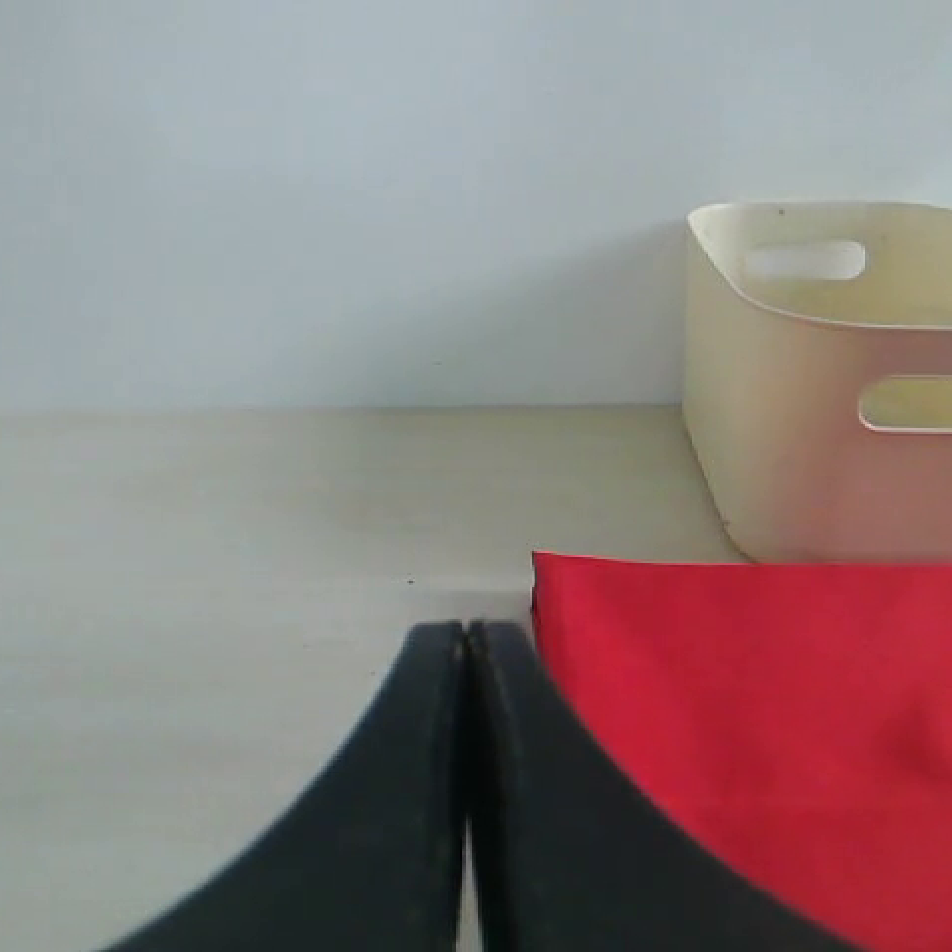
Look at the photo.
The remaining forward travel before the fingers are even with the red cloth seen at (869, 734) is 22.4 centimetres.
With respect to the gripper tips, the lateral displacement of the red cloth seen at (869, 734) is 16.2 centimetres right.
